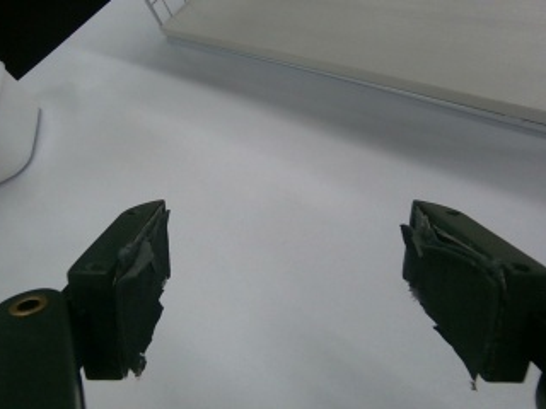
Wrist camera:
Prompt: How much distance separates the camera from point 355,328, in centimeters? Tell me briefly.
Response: The camera sees point 355,328 at a depth of 18.9 cm.

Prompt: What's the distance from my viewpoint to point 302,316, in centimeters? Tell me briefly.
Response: Looking through the camera, point 302,316 is about 20.0 cm away.

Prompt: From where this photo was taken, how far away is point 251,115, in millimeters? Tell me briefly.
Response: In this image, the depth of point 251,115 is roughly 292 mm.

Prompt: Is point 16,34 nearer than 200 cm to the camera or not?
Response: yes

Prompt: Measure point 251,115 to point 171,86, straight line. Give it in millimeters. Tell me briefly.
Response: The estimated distance from point 171,86 to point 251,115 is 104 mm.

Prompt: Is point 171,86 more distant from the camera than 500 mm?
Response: no

